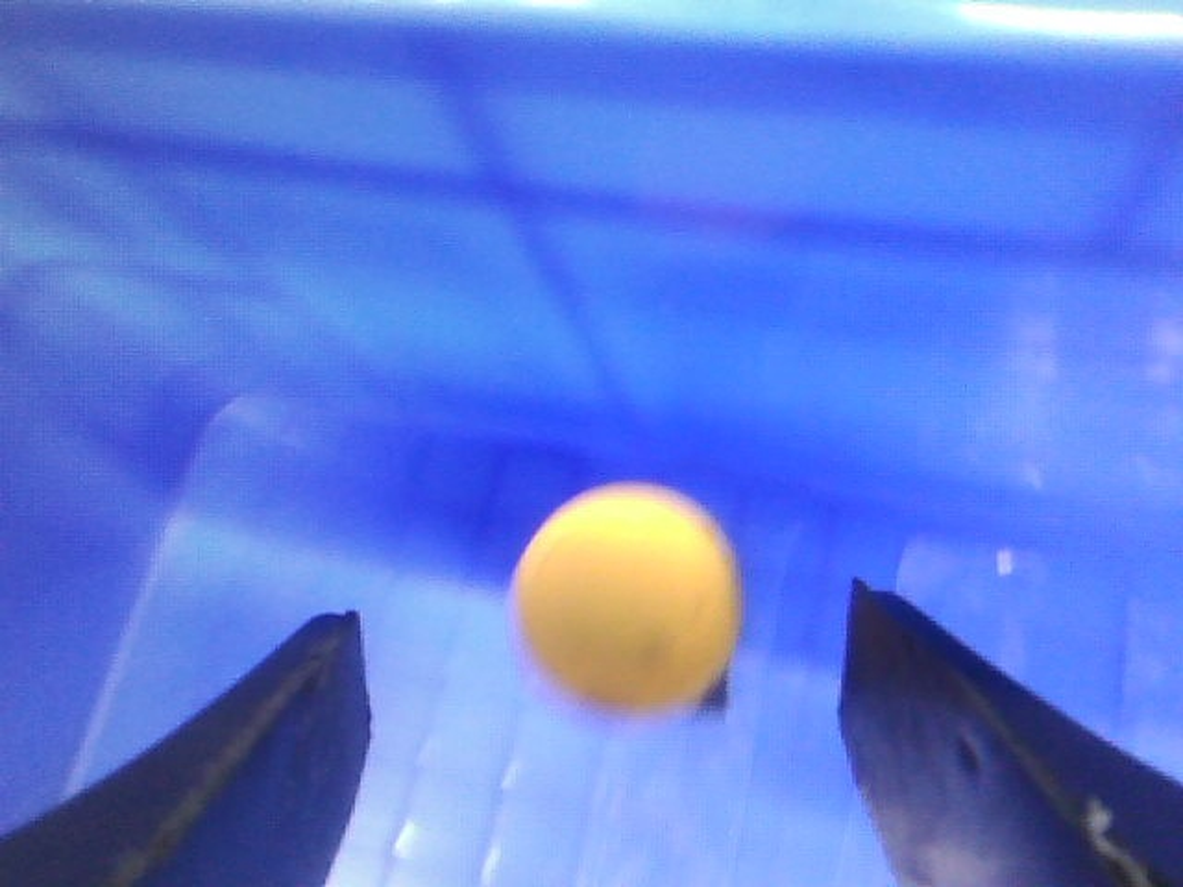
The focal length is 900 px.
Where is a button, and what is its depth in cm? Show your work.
Pixel: (629, 595)
Endpoints: (512, 598), (742, 598)
Span in the image = 742 − 512 = 230 px
Real span ≈ 3.6 cm
Depth = focal length × real span ÷ span in the image = 900 × 3.6 ÷ 230 = 14.1 cm
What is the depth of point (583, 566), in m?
0.140
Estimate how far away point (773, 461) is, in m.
0.206
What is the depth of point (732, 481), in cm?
22.2
